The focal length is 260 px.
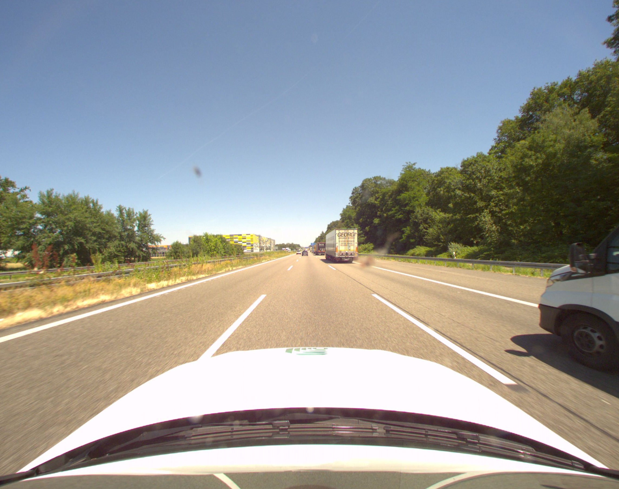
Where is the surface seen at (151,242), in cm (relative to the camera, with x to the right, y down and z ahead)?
(-3157, -30, 5163)

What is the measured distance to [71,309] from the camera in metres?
6.94

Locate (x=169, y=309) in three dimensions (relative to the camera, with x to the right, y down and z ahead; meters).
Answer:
(-3.65, 1.68, 6.77)

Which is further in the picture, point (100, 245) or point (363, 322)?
point (100, 245)

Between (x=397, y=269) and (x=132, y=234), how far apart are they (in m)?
50.4

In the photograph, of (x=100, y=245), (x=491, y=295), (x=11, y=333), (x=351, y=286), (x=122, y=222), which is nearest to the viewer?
(x=11, y=333)

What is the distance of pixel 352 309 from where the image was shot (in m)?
6.56

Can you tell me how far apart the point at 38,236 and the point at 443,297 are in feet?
153

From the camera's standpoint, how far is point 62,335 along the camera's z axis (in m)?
4.59

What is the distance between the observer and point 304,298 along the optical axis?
799 cm

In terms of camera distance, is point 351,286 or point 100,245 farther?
point 100,245

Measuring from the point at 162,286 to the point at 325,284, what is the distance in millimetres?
7118

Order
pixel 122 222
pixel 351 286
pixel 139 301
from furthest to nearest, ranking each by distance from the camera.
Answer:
pixel 122 222 > pixel 351 286 > pixel 139 301

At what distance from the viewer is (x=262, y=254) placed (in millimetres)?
47174

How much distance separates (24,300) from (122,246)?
50.3m

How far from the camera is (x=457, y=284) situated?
1105cm

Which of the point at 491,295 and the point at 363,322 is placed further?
the point at 491,295

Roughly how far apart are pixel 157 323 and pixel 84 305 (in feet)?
12.5

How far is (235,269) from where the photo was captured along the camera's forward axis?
21.4 meters

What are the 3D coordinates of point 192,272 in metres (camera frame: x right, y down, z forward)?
(-7.11, 1.72, 15.80)

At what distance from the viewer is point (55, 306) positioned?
6695 mm

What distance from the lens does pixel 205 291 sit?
9751 millimetres

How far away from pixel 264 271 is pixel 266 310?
12665 mm
